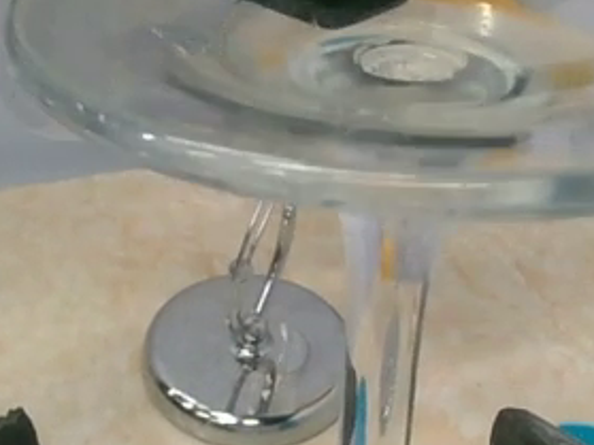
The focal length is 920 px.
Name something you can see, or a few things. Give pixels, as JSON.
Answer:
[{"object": "wine glass rack", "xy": [243, 369]}]

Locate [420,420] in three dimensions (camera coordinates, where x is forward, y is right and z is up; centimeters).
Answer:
(61.0, 8.2, -13.3)

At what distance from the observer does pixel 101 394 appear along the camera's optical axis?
598mm

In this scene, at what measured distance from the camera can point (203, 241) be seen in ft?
2.390

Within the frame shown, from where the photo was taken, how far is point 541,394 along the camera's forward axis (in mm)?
642

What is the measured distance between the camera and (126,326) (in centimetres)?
64.9

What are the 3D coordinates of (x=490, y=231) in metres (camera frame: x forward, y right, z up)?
(0.778, 0.161, -0.009)

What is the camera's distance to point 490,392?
63.9 cm

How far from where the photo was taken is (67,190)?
76.0 centimetres

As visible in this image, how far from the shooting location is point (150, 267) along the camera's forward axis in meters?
0.699

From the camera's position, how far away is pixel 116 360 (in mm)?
622
